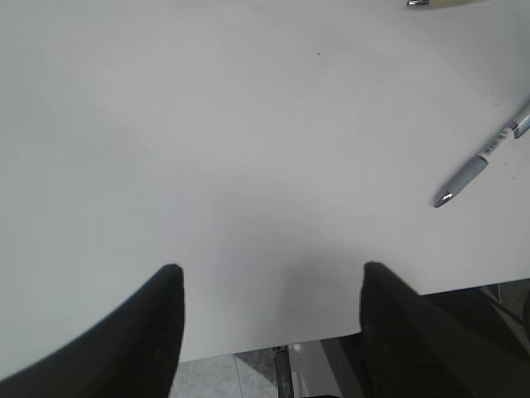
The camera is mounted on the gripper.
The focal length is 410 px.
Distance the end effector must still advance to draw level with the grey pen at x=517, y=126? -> 24.0 centimeters
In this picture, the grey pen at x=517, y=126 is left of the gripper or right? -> right
